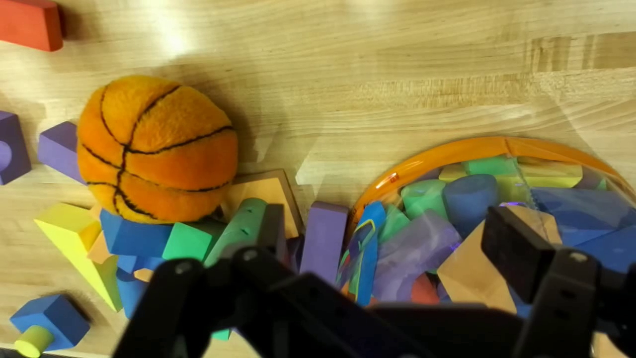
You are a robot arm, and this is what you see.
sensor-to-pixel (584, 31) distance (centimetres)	27.8
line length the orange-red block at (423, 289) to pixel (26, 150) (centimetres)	47.9
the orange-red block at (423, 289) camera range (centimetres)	27.1
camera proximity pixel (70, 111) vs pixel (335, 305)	pixel (335, 305)
